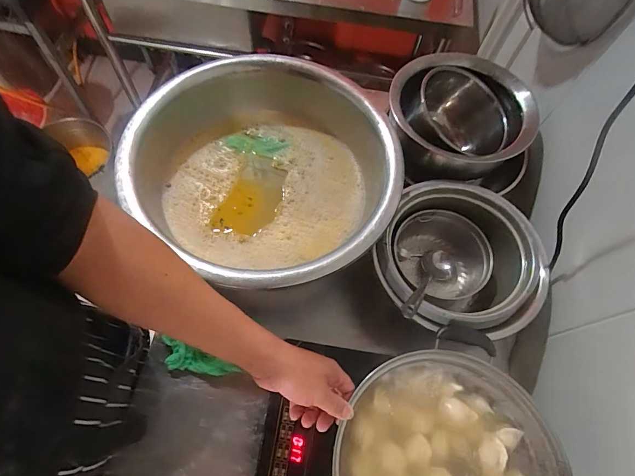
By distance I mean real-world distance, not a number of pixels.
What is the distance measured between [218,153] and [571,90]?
2.093ft

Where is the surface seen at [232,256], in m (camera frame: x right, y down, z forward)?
(-0.138, 0.030, 0.593)

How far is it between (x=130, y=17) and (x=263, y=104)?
0.727 meters

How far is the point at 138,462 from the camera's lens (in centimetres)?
51.8

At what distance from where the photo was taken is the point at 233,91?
682 millimetres

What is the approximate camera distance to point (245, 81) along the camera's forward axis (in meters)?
0.670

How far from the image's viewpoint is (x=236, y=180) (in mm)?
653

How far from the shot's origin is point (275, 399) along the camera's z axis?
0.513 meters

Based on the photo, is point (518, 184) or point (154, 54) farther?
point (154, 54)

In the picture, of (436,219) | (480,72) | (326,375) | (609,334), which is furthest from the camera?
(480,72)

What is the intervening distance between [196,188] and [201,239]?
3.93 inches

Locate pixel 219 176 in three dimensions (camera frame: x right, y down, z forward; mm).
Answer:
(-174, -109, 649)

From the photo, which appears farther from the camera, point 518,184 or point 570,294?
point 518,184

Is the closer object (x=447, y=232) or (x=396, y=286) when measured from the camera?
(x=396, y=286)

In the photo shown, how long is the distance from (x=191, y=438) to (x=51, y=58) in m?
1.263

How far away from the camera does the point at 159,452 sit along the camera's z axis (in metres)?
0.524

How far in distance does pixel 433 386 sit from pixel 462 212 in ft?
0.982

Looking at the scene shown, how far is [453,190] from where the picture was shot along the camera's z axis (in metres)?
0.624

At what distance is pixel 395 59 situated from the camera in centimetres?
141.3

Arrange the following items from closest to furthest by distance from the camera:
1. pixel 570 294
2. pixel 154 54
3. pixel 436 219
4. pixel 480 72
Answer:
pixel 570 294 < pixel 436 219 < pixel 480 72 < pixel 154 54

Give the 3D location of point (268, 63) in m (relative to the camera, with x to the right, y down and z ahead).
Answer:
(-0.085, -0.304, 0.644)

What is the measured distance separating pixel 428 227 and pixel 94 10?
3.701 feet

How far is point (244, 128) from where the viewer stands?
0.698 metres
